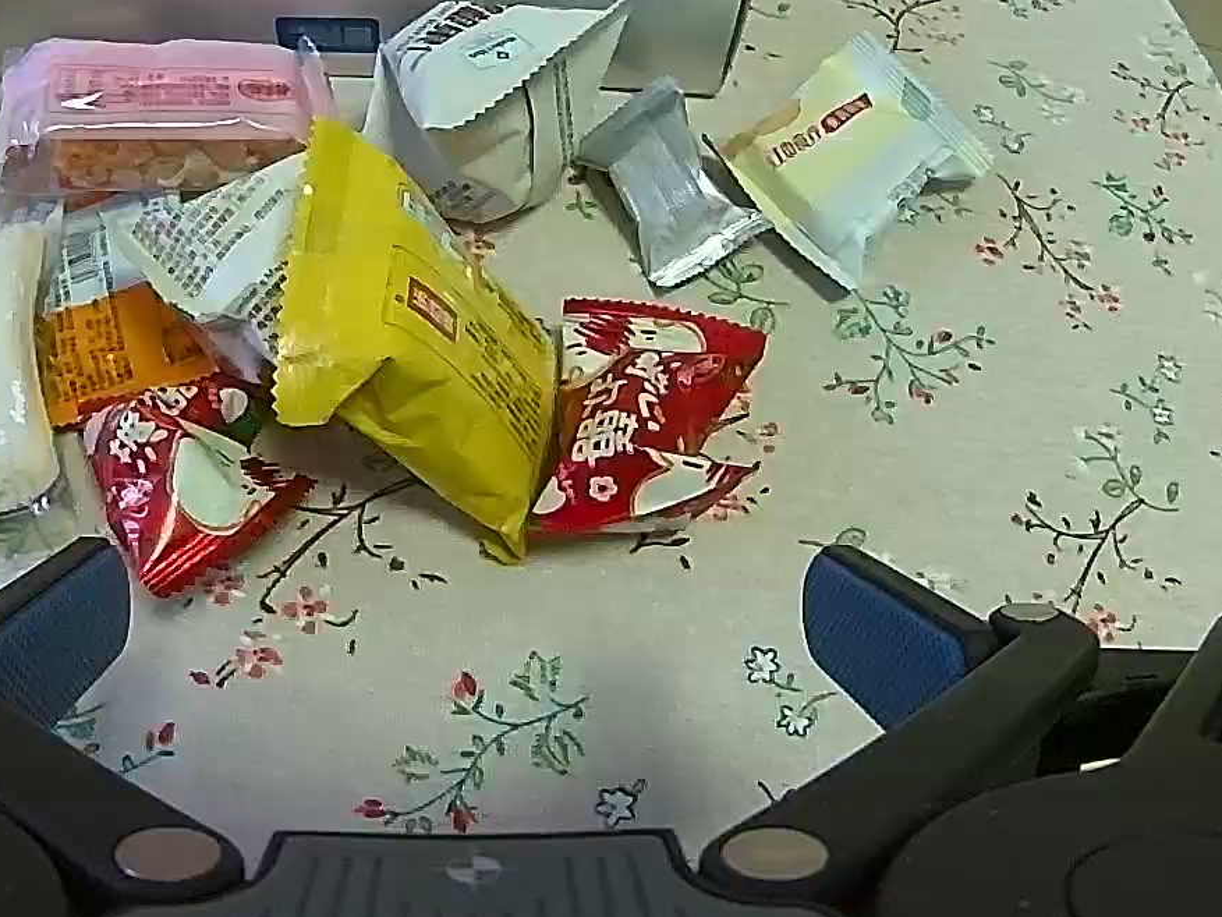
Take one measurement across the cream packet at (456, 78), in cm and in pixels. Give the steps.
True size ≈ 6.0 cm
Endpoints: (379, 53), (588, 122)
Apparent size = √((588 - 379)² + (122 - 53)²) = 220 px
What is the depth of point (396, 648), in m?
0.218
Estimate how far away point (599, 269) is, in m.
0.281
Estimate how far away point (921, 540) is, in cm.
23.8
